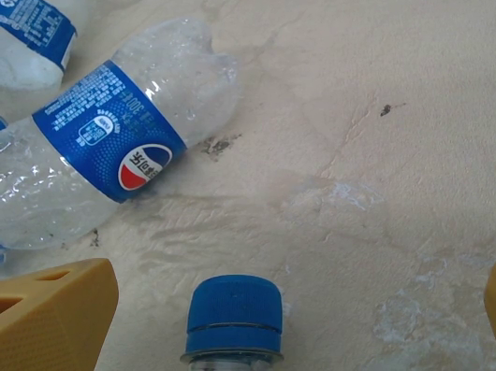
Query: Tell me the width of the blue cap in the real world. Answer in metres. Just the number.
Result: 0.029
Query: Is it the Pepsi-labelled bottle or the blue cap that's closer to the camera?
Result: blue cap
